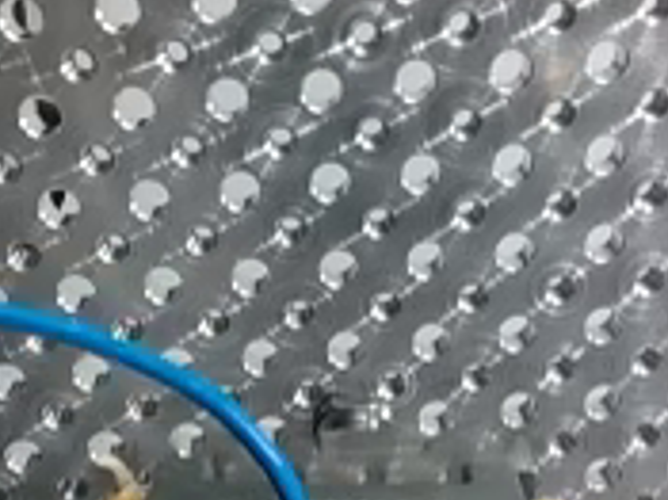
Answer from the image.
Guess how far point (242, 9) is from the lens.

Estimated at 24.2 centimetres.

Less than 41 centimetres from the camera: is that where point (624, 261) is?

Yes.

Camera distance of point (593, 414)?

Estimated at 27.4 centimetres.

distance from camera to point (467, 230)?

The depth is 25.8 centimetres.

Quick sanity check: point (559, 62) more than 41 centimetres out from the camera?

No.

